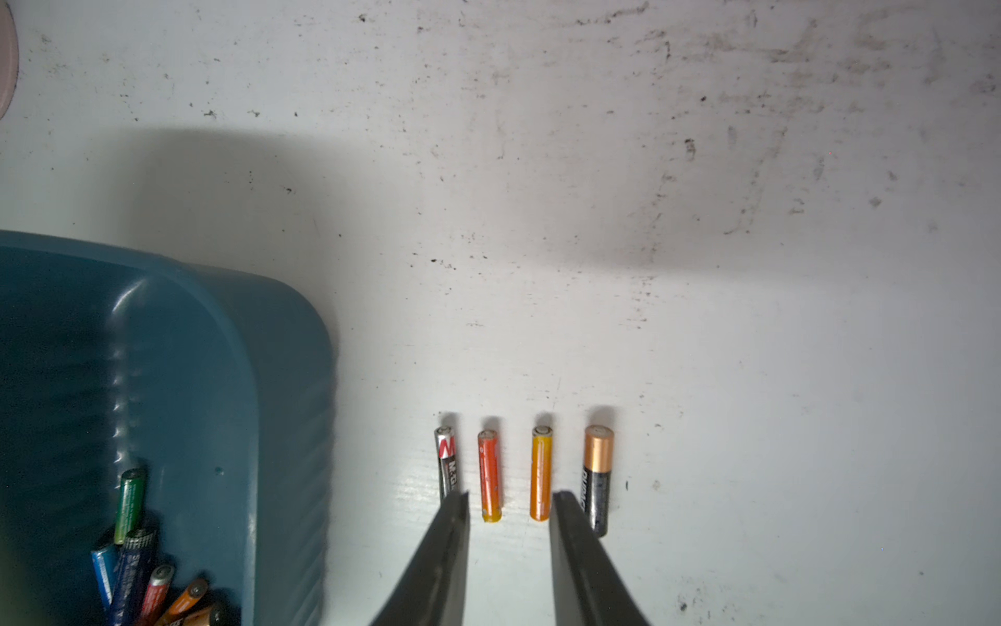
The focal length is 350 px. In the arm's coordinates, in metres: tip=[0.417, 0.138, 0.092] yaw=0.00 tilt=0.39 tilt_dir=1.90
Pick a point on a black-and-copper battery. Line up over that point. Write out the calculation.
Black-and-copper battery: pixel (599, 437)
Where the gripper would land: (524, 400)
Offset right in the image ≈ 0.036 m
Offset up in the image ≈ -0.011 m
Image right, in the arm's axes = (cos(yaw), sin(yaw)) = (cos(0.00), sin(0.00)) = (1.000, 0.000)
Image up, in the arm's axes = (-sin(yaw), cos(yaw)) = (0.000, 1.000)
Move = offset right × image right + offset up × image up = 0.036 × (1.000, 0.000) + (-0.011) × (0.000, 1.000) = (0.036, -0.011) m
Target = tip + move = (0.417, 0.138) + (0.036, -0.011) = (0.453, 0.127) m
Length of the move = √(0.036² + (-0.011)²) = 0.038 m
Lined up already (within 0.02 m)? 0.038 ≥ 0.02, so no
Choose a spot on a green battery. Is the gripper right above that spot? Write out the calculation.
Green battery: pixel (133, 477)
Where the gripper would land: (524, 400)
Offset right in the image ≈ -0.230 m
Offset up in the image ≈ -0.053 m
Image right, in the arm's axes = (cos(yaw), sin(yaw)) = (cos(0.00), sin(0.00)) = (1.000, 0.000)
Image up, in the arm's axes = (-sin(yaw), cos(yaw)) = (0.000, 1.000)
Move = offset right × image right + offset up × image up = -0.230 × (1.000, 0.000) + (-0.053) × (0.000, 1.000) = (-0.230, -0.053) m
Target = tip + move = (0.417, 0.138) + (-0.230, -0.053) = (0.187, 0.085) m
Length of the move = √((-0.230)² + (-0.053)²) = 0.236 m
Lined up (within 0.02 m)? 0.236 ≥ 0.02, so no
